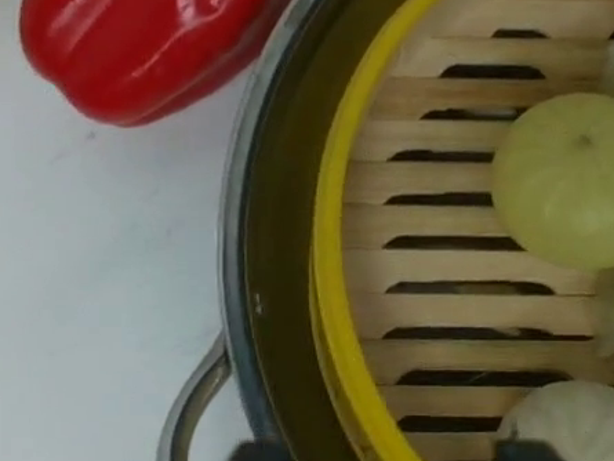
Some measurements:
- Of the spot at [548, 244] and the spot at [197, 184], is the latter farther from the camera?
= Yes.
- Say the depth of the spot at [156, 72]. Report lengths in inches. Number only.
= 15.7
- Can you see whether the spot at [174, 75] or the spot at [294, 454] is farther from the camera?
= spot at [174, 75]
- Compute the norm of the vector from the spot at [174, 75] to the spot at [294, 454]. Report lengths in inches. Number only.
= 5.2
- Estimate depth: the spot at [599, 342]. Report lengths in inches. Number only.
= 14.8
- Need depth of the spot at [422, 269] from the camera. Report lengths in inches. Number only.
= 15.1
